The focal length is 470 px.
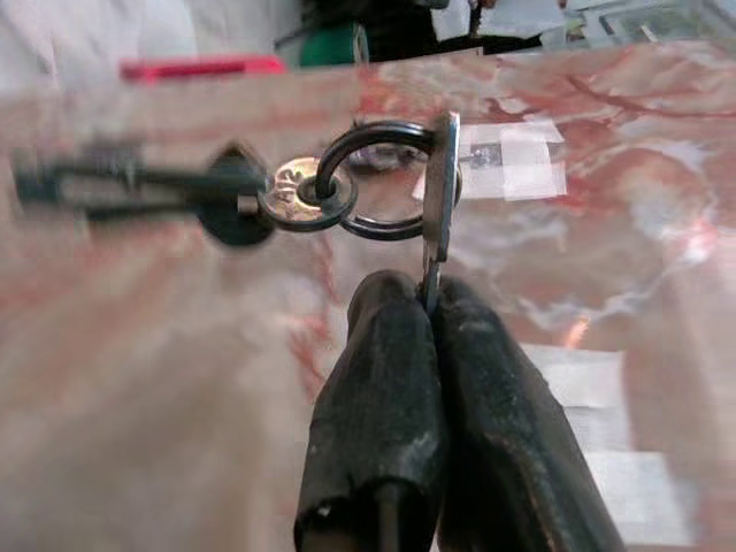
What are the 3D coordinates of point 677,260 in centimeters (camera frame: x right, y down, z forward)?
(18.2, -0.5, 26.9)

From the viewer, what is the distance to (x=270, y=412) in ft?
0.769

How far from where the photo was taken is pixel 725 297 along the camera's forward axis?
24.8cm

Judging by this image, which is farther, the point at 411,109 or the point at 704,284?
the point at 411,109

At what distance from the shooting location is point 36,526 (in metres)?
0.209

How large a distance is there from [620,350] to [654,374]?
0.019m

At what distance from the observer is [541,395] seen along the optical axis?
0.061 meters

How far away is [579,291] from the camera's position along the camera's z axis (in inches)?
10.32

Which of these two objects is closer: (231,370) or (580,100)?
(231,370)

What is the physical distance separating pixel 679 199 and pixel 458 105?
0.208 metres

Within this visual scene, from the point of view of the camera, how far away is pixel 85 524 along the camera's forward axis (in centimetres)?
20.6

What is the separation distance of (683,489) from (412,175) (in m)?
0.257

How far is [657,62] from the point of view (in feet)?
1.451

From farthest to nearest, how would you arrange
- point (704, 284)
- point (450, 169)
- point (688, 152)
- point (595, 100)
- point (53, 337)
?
point (595, 100), point (688, 152), point (53, 337), point (704, 284), point (450, 169)

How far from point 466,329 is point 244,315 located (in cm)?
23.2

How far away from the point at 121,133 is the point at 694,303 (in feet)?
1.723

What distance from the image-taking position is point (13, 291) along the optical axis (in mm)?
325

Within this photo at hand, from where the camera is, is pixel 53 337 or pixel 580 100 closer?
pixel 53 337

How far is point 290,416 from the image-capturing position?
9.09 inches

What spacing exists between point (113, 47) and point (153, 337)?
1105 mm

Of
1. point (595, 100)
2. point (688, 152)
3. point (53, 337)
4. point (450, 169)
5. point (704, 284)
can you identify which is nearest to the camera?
point (450, 169)

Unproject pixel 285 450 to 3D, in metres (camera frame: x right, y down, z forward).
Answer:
(-0.041, 0.088, 0.219)

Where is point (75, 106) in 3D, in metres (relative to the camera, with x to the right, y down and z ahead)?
(-0.360, -0.198, 0.554)
